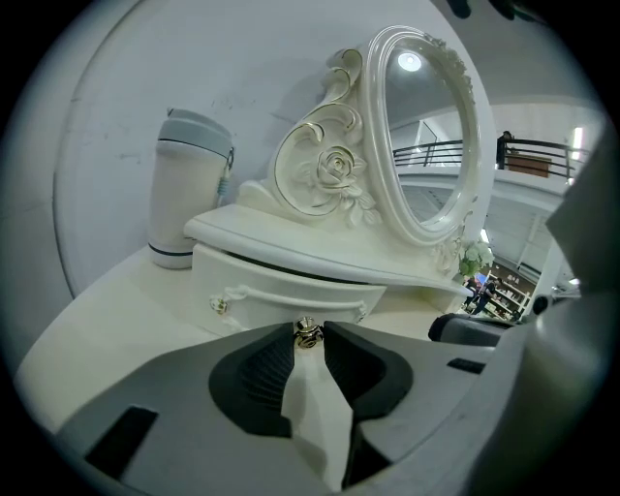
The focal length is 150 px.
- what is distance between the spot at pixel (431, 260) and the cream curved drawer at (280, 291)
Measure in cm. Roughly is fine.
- 49 centimeters
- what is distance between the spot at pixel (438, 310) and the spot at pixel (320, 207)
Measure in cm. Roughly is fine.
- 43 centimeters
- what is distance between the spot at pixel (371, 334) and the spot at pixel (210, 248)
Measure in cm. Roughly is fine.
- 12 centimeters
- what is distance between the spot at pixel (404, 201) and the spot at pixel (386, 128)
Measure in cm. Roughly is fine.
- 14 centimeters
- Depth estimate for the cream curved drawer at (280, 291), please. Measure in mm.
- 103 millimeters
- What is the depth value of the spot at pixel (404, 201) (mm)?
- 250 millimeters
